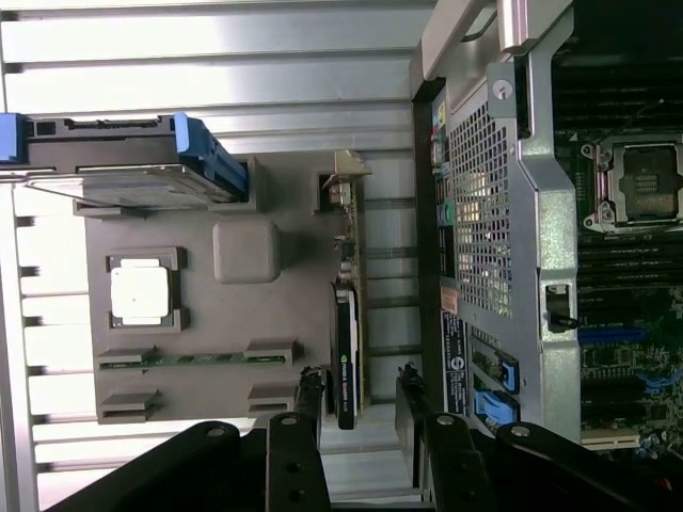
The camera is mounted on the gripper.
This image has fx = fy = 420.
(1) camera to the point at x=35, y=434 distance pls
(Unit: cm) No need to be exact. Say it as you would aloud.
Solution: thirty-four centimetres
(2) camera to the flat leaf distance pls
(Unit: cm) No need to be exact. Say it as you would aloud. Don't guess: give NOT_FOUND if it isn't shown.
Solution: NOT_FOUND
